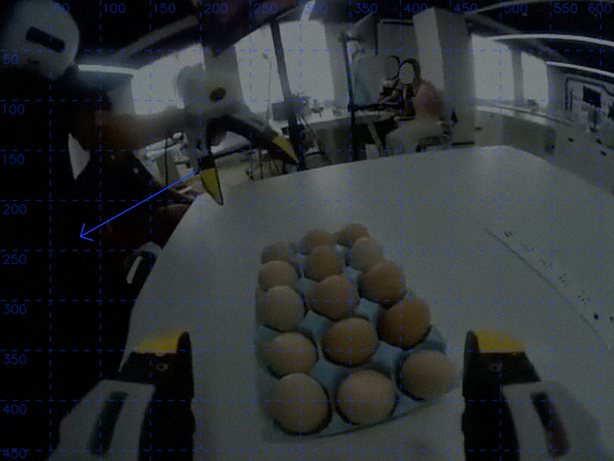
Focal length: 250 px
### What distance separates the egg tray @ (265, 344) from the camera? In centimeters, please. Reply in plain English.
Depth: 18.6cm.

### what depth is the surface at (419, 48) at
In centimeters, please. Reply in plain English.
301.1cm.

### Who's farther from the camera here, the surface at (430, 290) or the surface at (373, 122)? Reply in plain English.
The more distant is the surface at (373, 122).

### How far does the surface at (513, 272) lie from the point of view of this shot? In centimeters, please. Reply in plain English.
Roughly 22.0cm.

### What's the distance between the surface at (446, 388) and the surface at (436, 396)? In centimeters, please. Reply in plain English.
The distance is about 0.8cm.

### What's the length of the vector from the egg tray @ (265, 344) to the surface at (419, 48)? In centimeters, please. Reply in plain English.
roughly 471.7cm

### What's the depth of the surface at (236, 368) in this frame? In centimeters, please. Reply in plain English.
About 19.5cm from the camera.

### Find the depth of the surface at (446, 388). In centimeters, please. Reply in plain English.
I'd estimate 12.0cm.

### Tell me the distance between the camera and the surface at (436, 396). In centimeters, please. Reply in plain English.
Around 11.9cm.

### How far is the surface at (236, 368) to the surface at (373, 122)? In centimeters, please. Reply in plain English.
Close to 211.5cm.

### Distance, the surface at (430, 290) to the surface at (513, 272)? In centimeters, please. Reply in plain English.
They're about 12.3cm apart.

